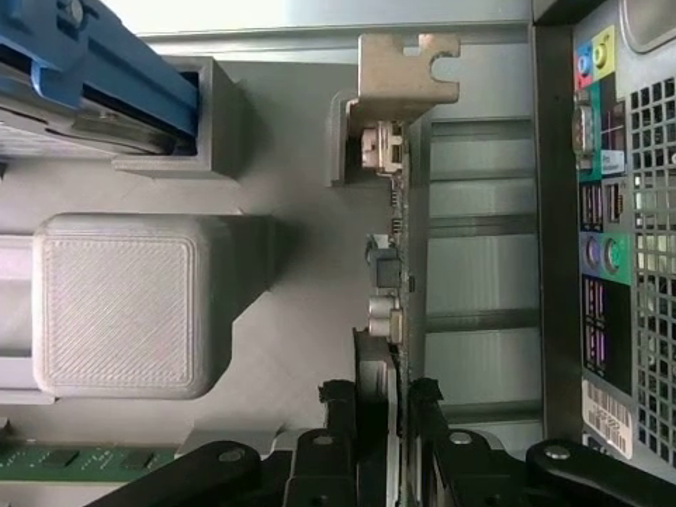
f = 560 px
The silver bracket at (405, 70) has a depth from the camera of 4.6 inches.
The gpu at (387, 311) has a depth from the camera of 6.1 inches.
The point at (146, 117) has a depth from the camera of 5.9 inches.
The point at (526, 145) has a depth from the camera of 8.9 inches.
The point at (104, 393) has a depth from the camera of 3.4 inches.
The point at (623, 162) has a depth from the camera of 6.8 inches.
